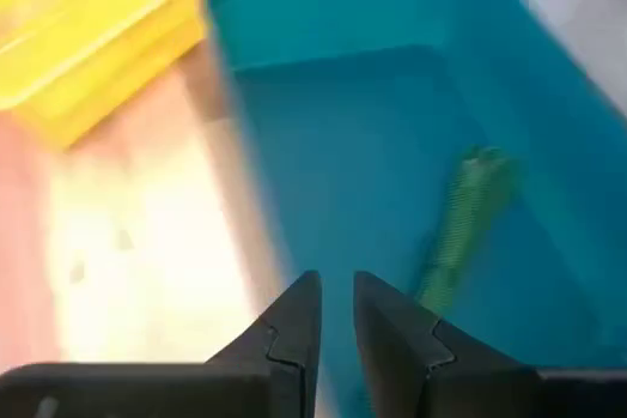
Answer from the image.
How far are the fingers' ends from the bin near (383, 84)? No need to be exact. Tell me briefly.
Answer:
Something like 0.21 m.
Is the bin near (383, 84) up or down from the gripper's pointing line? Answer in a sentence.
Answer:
Move up.
